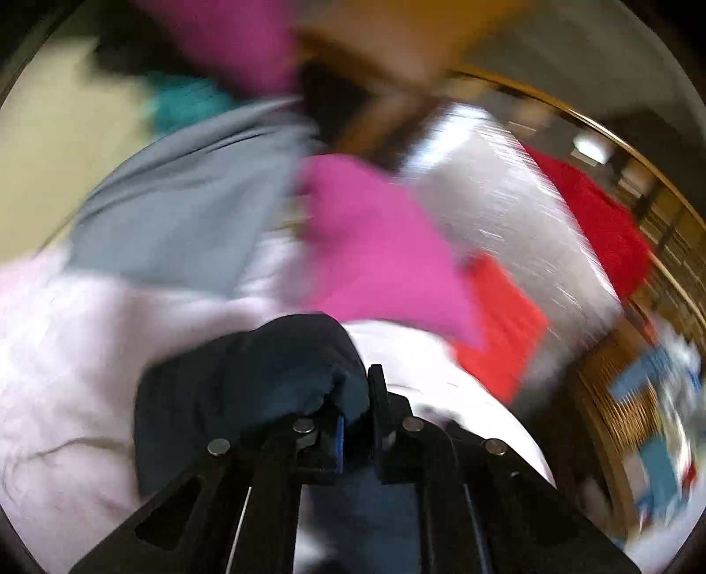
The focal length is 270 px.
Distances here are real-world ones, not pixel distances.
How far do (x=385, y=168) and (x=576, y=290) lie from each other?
2.748ft

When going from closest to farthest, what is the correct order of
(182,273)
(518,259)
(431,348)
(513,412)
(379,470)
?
1. (379,470)
2. (182,273)
3. (431,348)
4. (518,259)
5. (513,412)

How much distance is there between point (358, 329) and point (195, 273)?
27.4cm

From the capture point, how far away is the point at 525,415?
105.6 cm

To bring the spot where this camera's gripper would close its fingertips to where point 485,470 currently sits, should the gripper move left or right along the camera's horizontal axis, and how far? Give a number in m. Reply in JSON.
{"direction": "right", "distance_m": 0.035}

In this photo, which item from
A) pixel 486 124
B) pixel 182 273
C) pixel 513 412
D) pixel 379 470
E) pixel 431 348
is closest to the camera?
pixel 379 470

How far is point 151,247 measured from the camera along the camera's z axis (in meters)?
0.252

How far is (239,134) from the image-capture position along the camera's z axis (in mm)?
328

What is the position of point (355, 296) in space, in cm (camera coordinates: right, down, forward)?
(0.4, -0.8, 33.1)

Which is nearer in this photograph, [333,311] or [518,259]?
[333,311]

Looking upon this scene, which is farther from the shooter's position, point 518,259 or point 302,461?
point 518,259

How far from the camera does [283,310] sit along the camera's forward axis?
0.406 metres

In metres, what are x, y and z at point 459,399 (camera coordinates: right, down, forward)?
(0.240, 0.218, 0.551)

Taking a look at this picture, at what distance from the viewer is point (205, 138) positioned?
10.97 inches

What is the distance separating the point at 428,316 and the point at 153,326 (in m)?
0.374

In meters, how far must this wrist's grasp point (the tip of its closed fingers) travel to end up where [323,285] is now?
0.200

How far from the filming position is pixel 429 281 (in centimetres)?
40.4

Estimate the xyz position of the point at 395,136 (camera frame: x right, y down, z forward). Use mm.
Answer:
(130, -505, 708)

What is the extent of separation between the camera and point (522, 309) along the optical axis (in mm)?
822

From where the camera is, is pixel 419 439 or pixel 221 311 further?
pixel 221 311

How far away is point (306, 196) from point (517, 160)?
72.0cm

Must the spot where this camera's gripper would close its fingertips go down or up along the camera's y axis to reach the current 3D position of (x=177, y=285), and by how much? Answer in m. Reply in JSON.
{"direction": "up", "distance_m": 0.056}

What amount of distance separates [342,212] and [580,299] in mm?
989

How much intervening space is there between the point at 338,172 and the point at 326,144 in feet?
0.963

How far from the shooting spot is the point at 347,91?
21.11 inches

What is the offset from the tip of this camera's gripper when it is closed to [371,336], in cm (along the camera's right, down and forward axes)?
(3.2, 2.3, 33.2)

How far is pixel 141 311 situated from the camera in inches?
9.15
